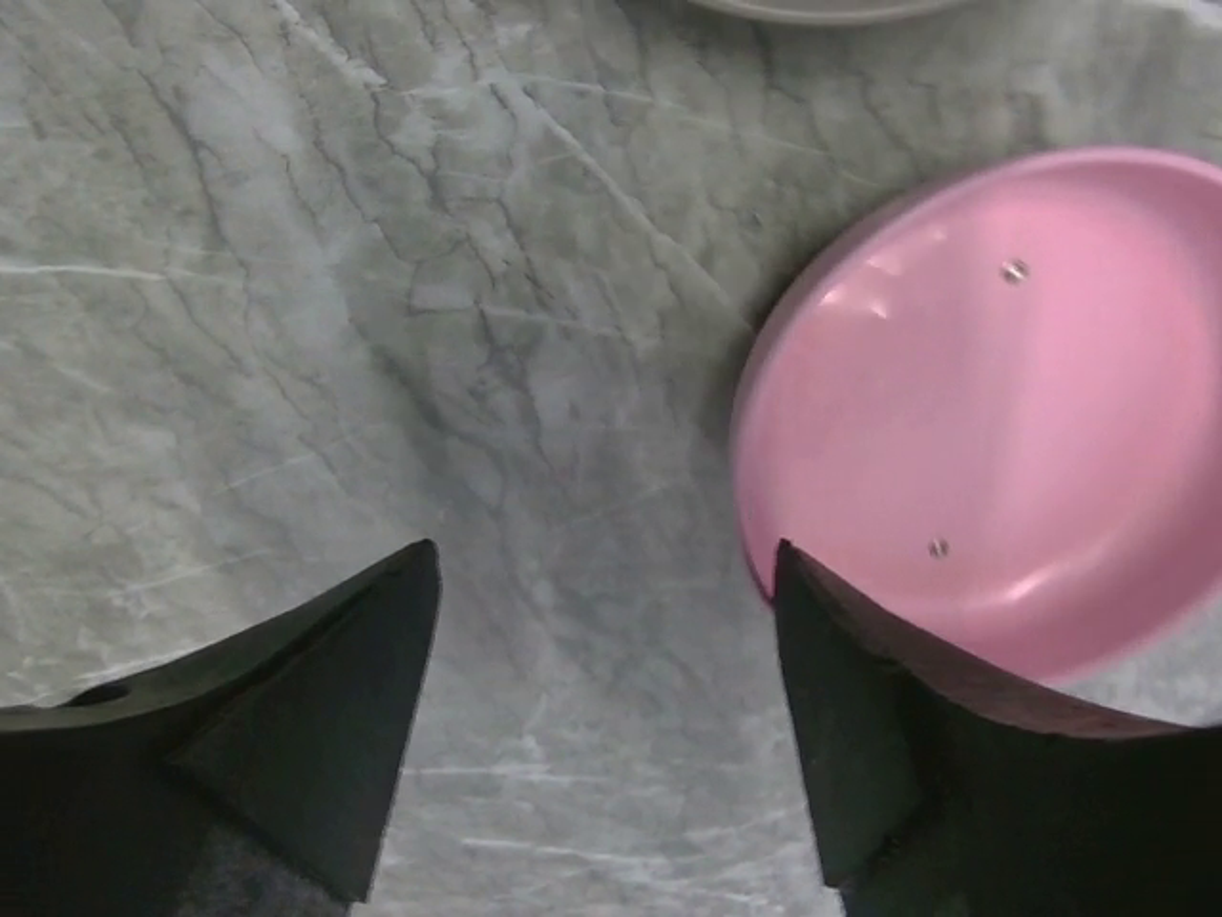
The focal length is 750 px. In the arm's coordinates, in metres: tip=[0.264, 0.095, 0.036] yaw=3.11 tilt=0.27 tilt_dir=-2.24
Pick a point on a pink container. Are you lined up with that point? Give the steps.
Pink container: pixel (978, 419)
Going straight down, the gripper lands at: (585, 480)
Offset right in the picture ≈ 0.084 m
Offset up in the picture ≈ 0.013 m
Picture right, in the arm's axes = (cos(yaw), sin(yaw)) = (cos(3.11), sin(3.11)) = (-1.000, 0.032)
Picture up, in the arm's axes = (-sin(yaw), cos(yaw)) = (-0.032, -1.000)
Move = offset right × picture right + offset up × picture up = 0.084 × (-1.000, 0.032) + 0.013 × (-0.032, -1.000) = (-0.084, -0.010) m
Target = tip + move = (0.264, 0.095) + (-0.084, -0.010) = (0.180, 0.085) m
Length of the move = √((-0.084)² + (-0.010)²) = 0.085 m
Lined up (within 0.02 m)? 0.085 ≥ 0.02, so no
